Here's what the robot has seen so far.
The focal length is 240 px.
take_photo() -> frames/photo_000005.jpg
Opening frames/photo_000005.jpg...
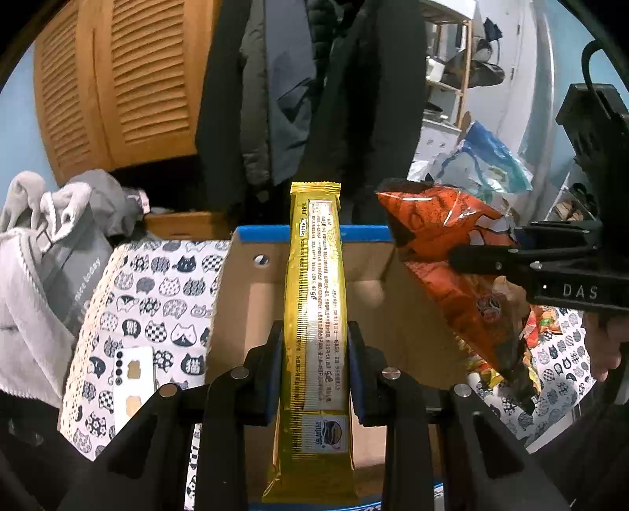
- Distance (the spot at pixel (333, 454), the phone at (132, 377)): 32 centimetres
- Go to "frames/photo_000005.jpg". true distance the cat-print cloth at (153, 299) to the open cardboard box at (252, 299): 18 centimetres
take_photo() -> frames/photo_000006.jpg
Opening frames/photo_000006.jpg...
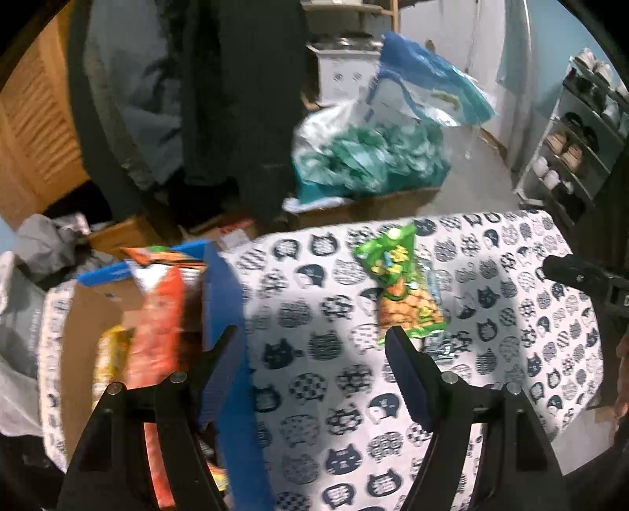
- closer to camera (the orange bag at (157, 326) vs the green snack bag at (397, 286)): The orange bag
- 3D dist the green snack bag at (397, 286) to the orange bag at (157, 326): 22 centimetres
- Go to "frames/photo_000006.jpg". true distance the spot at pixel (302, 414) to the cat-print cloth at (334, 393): 4 centimetres
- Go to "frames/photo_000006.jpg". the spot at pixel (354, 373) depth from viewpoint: 25 centimetres
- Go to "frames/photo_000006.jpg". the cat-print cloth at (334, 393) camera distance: 23 centimetres
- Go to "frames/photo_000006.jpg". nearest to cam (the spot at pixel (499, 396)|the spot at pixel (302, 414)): The spot at pixel (499, 396)
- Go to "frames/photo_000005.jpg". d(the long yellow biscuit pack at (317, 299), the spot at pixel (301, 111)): 54 centimetres
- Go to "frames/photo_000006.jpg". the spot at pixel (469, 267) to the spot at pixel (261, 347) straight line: 31 centimetres
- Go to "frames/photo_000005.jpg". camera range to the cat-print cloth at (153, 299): 34 centimetres
